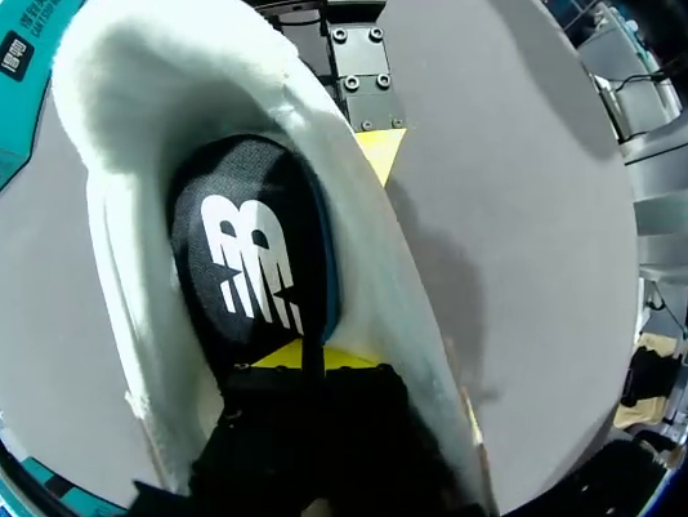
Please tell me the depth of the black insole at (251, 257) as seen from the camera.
The black insole at (251, 257) sits about 93 mm away.
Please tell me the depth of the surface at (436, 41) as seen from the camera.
The surface at (436, 41) sits about 142 mm away.
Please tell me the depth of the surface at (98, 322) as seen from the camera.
The surface at (98, 322) sits about 127 mm away.
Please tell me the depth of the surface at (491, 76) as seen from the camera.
The surface at (491, 76) sits about 146 mm away.
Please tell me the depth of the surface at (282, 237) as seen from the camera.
The surface at (282, 237) sits about 92 mm away.
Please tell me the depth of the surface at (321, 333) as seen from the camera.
The surface at (321, 333) sits about 100 mm away.
